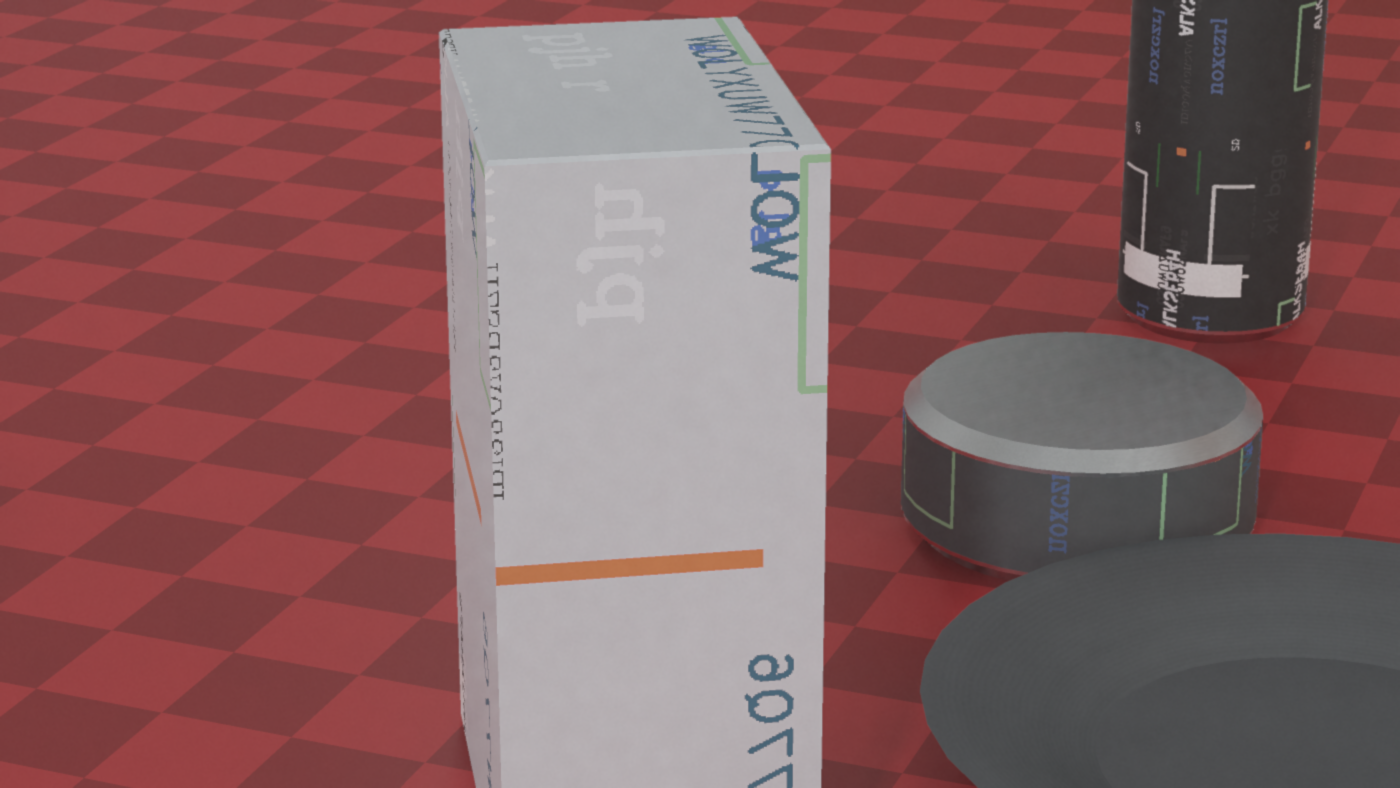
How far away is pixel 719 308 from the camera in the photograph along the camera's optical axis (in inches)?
21.14

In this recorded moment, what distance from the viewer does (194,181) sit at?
1007 millimetres

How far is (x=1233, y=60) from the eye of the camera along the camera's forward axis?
2.731ft

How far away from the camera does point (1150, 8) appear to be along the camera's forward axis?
0.84m

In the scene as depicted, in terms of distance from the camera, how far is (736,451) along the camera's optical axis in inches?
21.55

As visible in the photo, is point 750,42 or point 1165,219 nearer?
point 750,42

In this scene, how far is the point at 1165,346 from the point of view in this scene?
30.09 inches

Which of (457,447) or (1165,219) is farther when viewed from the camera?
(1165,219)

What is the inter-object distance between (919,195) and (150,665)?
38.6 centimetres

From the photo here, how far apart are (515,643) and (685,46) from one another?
0.393 ft

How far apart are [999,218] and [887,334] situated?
0.368ft

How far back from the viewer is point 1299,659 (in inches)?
26.48

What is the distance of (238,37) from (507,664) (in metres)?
0.66

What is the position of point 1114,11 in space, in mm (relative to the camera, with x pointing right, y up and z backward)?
(162, 149, -1211)

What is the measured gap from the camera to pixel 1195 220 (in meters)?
0.85

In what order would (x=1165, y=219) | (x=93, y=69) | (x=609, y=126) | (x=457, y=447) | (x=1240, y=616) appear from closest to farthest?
(x=609, y=126) < (x=457, y=447) < (x=1240, y=616) < (x=1165, y=219) < (x=93, y=69)

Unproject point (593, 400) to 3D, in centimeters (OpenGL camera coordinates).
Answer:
(-1.9, -0.1, -53.9)
